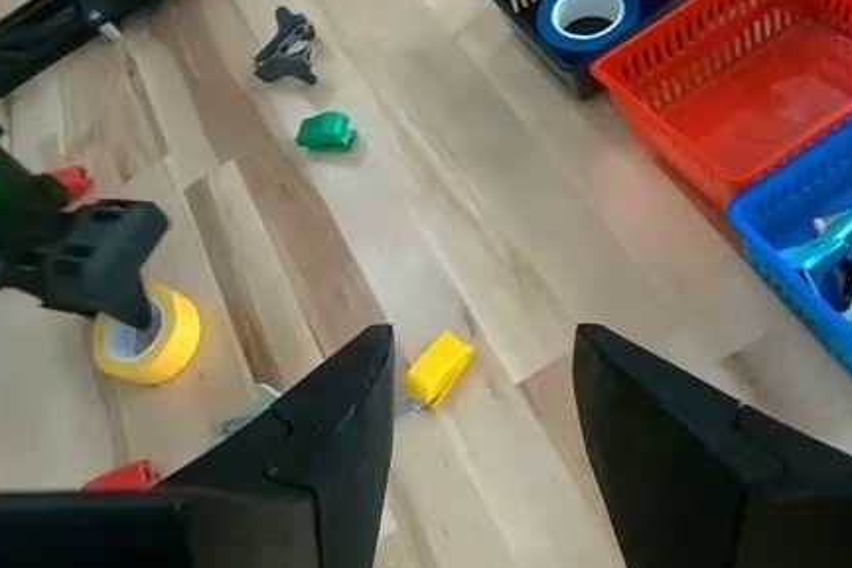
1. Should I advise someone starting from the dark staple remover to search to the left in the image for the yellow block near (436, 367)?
No
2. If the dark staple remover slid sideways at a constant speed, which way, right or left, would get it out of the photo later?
Right
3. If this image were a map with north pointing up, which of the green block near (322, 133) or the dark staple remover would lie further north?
The dark staple remover
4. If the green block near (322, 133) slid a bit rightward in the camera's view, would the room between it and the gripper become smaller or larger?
Smaller
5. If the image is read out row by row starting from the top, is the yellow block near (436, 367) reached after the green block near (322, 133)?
Yes
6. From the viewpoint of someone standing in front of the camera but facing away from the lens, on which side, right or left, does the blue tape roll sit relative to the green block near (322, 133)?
Right
